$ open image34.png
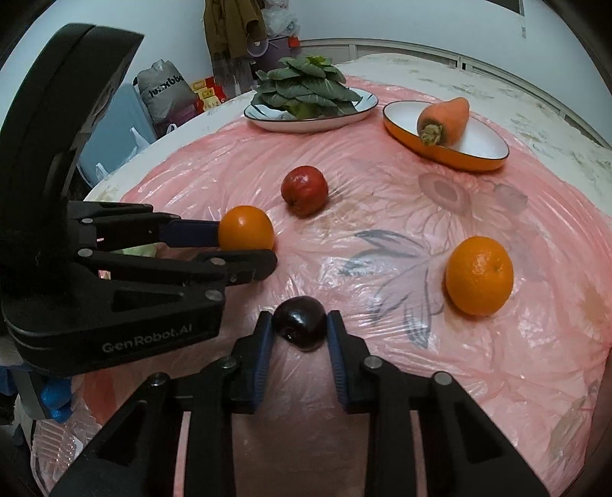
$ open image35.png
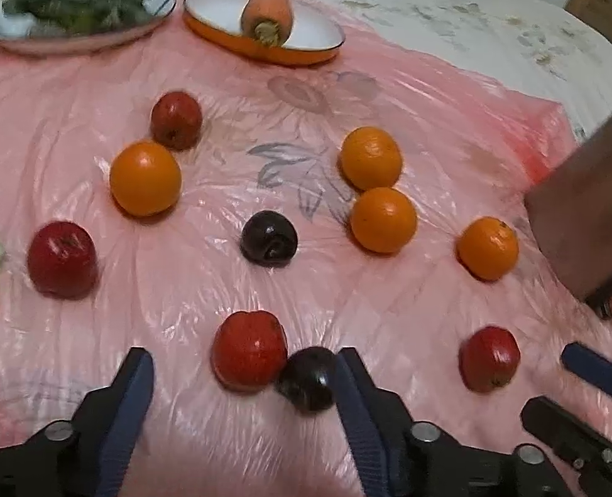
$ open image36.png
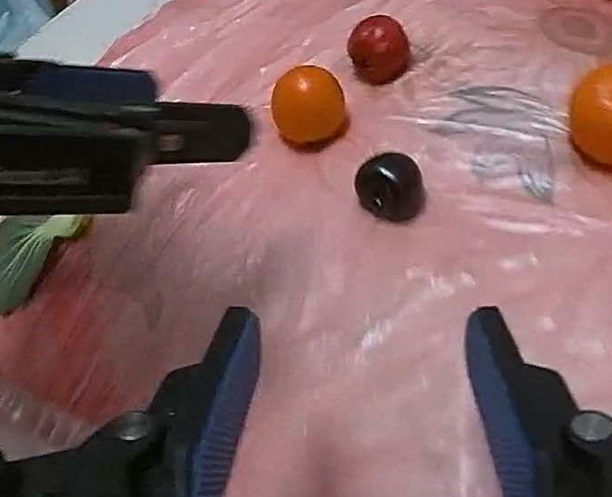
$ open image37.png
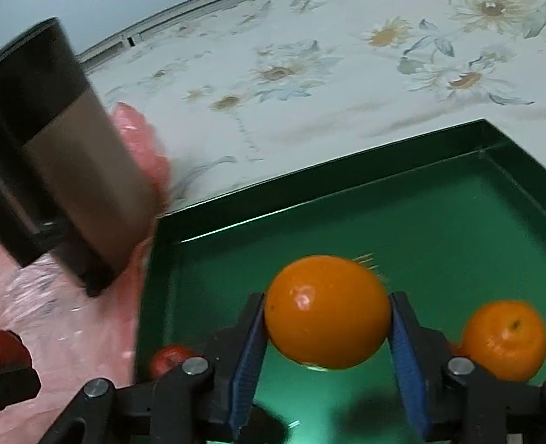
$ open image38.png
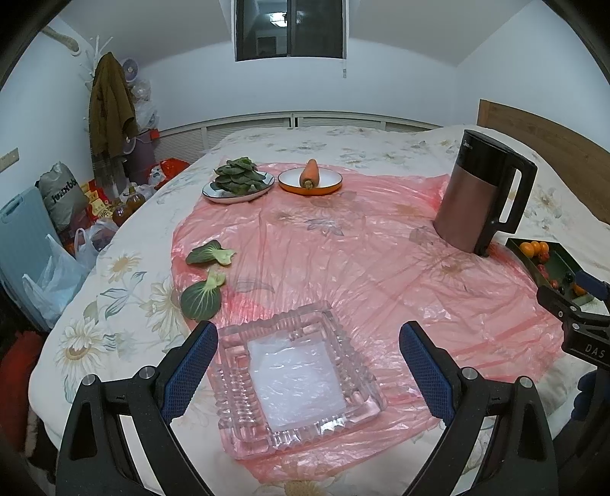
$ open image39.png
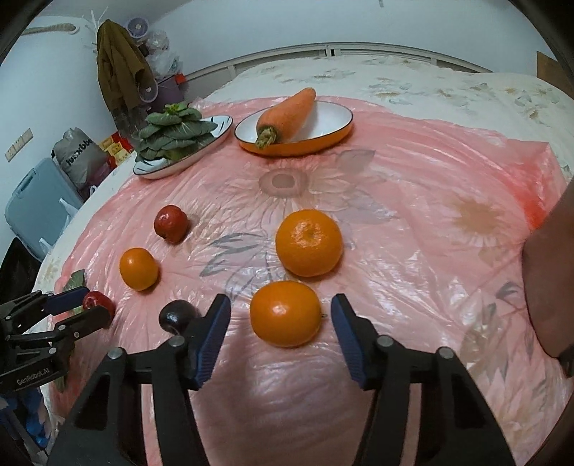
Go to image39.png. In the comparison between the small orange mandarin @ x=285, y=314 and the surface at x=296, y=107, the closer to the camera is the small orange mandarin @ x=285, y=314.
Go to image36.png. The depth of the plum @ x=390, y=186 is 0.219 meters.
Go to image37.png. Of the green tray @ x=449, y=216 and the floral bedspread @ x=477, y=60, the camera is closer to the green tray.
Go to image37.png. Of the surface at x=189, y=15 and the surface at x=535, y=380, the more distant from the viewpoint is the surface at x=189, y=15.
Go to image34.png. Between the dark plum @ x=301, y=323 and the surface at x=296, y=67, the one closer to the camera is the dark plum @ x=301, y=323.
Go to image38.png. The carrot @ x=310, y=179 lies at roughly 0.536 meters from the camera.
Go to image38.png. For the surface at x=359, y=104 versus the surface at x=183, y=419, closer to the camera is the surface at x=183, y=419.
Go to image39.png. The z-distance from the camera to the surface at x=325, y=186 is 0.197 meters.
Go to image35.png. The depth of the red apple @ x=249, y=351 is 0.143 meters.
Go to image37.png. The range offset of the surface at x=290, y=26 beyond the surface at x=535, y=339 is 0.570 meters.
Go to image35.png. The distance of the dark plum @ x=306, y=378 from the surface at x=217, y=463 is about 0.050 meters.
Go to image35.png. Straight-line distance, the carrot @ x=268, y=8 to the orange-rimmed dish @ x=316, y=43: 0.073 meters.
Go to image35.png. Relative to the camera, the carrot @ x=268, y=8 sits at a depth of 0.295 meters.
